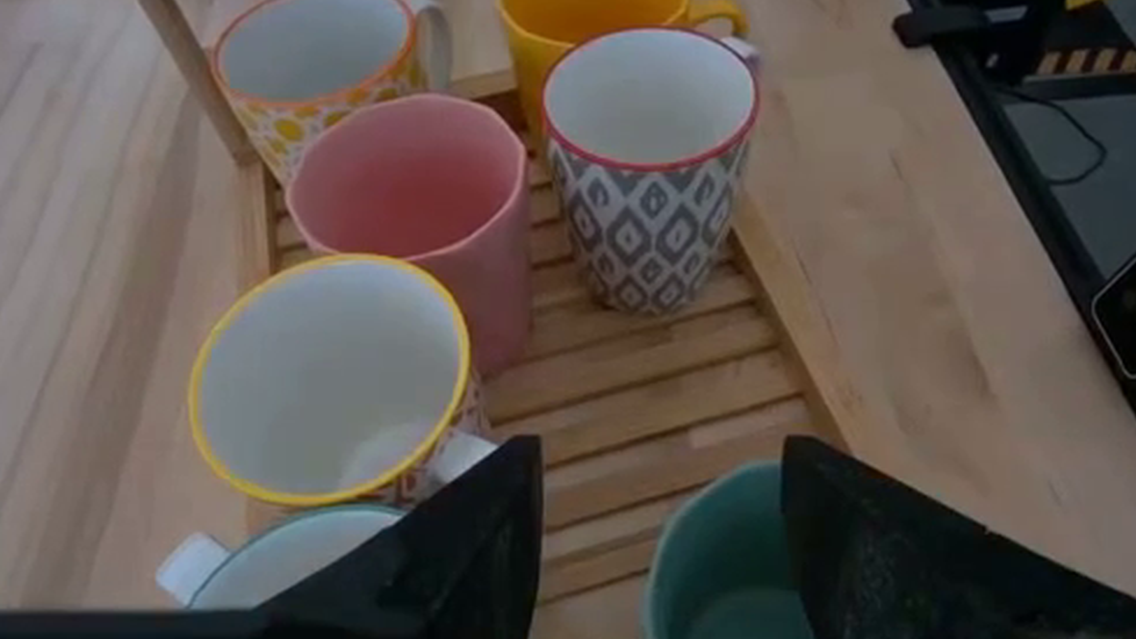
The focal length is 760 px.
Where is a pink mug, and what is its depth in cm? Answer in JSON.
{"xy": [407, 189], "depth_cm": 33.0}
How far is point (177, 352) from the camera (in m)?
0.368
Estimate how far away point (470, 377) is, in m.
0.227
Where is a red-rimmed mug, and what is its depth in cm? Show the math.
Position in the image: (651, 87)
Edges: (650, 29), (650, 312)
Size in the image = 312 - 29 = 283 px
Real size ≈ 12.3 cm
Depth = focal length * real size / size in the image = 760 * 12.3 / 283 = 33.0 cm
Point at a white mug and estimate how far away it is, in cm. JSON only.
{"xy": [335, 396], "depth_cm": 28.5}
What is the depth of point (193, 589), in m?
0.202
